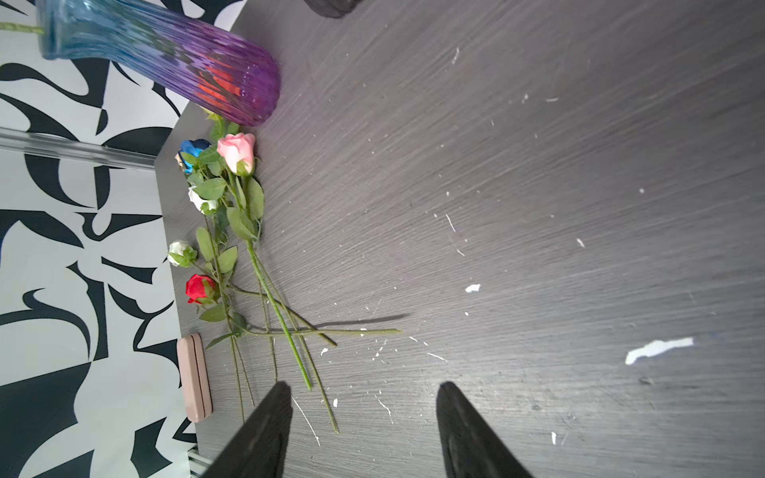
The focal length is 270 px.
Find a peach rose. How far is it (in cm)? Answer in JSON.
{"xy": [237, 145], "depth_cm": 39.9}
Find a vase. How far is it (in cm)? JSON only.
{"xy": [203, 62], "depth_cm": 30.2}
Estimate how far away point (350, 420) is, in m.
0.326
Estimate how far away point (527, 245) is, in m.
0.206
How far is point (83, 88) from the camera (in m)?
0.533
